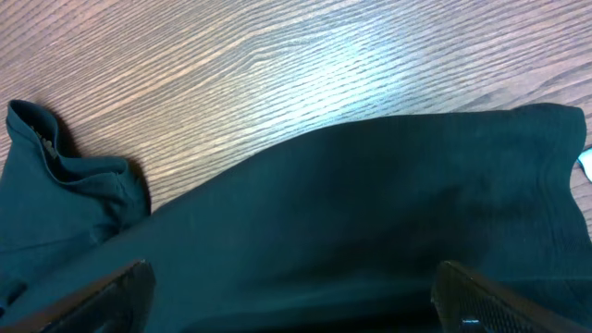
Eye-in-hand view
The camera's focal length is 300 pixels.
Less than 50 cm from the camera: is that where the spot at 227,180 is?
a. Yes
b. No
a.
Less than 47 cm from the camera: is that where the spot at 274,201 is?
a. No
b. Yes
b.
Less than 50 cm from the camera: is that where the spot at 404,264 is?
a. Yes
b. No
a.
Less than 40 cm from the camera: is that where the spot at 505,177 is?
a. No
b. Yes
b.
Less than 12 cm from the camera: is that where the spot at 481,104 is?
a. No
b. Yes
a.
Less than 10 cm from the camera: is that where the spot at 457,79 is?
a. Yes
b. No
b.
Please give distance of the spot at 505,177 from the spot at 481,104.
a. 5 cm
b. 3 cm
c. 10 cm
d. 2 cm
a.
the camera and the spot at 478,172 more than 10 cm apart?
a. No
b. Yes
b.
